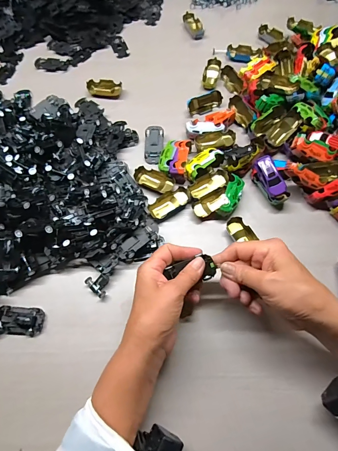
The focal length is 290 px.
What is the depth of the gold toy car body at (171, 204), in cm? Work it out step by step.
Opposite edges: (150, 215), (188, 192)
Physical size: about 6.5 cm
Apparent size = sqrt((188 - 150)^2 + (215 - 192)^2) = 44 px
Depth = focal length * physical size / apparent size = 290 * 6.5 / 44 = 42.8 cm
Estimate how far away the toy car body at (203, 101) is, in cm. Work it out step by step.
Opposite edges: (188, 109), (222, 97)
Physical size: about 6.5 cm
Apparent size = sqrt((222 - 188)^2 + (109 - 97)^2) = 36 px
Depth = focal length * physical size / apparent size = 290 * 6.5 / 36 = 52.4 cm
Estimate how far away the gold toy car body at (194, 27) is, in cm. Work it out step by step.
Opposite edges: (185, 13), (202, 38)
Physical size: about 6.4 cm
Apparent size = sqrt((202 - 185)^2 + (38 - 13)^2) = 30 px
Depth = focal length * physical size / apparent size = 290 * 6.4 / 30 = 61.9 cm
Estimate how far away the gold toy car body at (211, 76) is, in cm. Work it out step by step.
Opposite edges: (215, 57), (206, 90)
Physical size: about 6.4 cm
Apparent size = sqrt((215 - 206)^2 + (90 - 57)^2) = 34 px
Depth = focal length * physical size / apparent size = 290 * 6.4 / 34 = 54.6 cm
